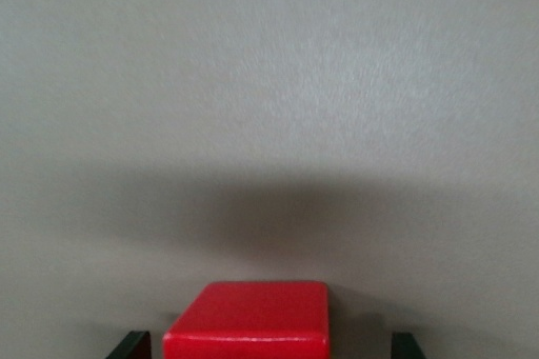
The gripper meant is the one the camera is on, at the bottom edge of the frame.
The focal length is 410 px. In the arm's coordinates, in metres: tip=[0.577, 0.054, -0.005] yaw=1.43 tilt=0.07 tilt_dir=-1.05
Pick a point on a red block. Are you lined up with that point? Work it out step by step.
Red block: at (246, 352)
Going straight down, the gripper lands at: (272, 342)
Offset right in the picture ≈ -0.002 m
Offset up in the picture ≈ 0.018 m (measured parallel to the ground, though from here the point appears below the landing spot)
Picture right, in the arm's axes = (cos(yaw), sin(yaw)) = (cos(1.43), sin(1.43)) = (0.140, 0.990)
Picture up, in the arm's axes = (-sin(yaw), cos(yaw)) = (-0.990, 0.140)
Move = offset right × picture right + offset up × picture up = -0.002 × (0.140, 0.990) + 0.018 × (-0.990, 0.140) = (-0.018, 0.001) m
New position = tip + move = (0.577, 0.054) + (-0.018, 0.001) = (0.559, 0.055) m
Length of the move = √((-0.018)² + 0.001²) = 0.018 m
Lined up (within 0.02 m)? 0.018 < 0.02, so yes
